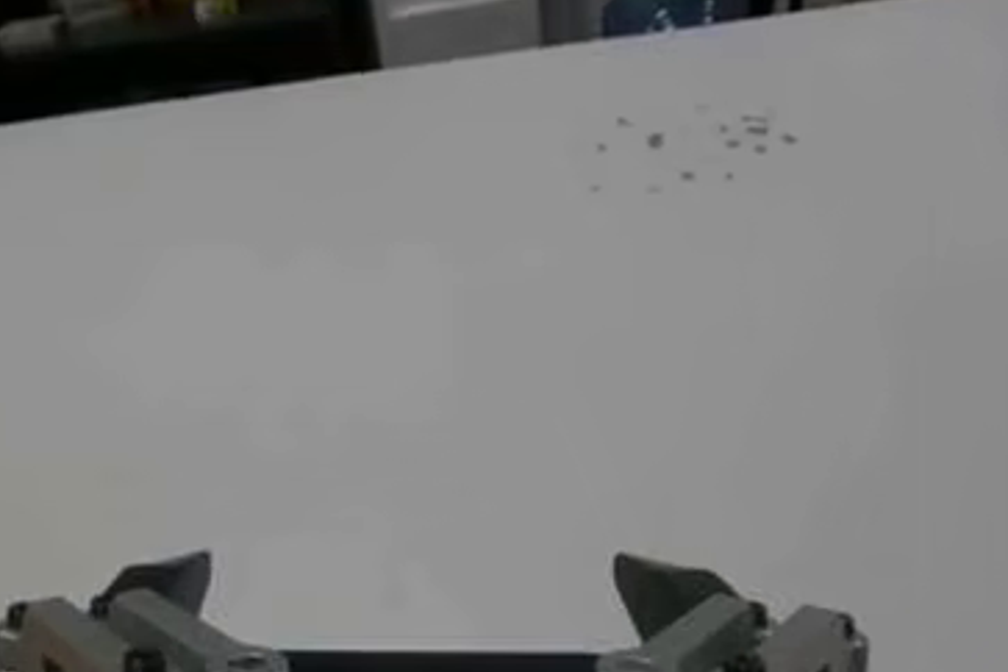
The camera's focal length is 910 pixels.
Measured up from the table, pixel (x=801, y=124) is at 0.000 metres.
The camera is 0.265 metres above the table.
